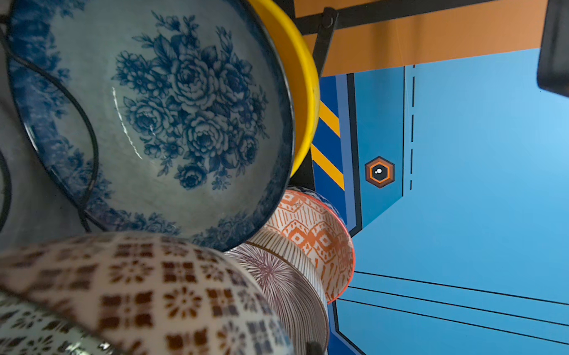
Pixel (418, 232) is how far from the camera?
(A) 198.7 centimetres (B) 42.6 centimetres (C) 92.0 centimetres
(B) 42.6 centimetres
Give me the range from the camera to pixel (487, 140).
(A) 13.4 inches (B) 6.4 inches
(A) 13.4 inches
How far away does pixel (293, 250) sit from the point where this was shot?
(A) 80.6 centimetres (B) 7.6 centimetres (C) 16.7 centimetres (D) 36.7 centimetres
(C) 16.7 centimetres
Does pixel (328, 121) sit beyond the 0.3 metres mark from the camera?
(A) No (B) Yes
(B) Yes
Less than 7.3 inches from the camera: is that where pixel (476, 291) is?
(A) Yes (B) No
(B) No
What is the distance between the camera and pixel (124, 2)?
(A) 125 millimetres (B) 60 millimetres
(A) 125 millimetres
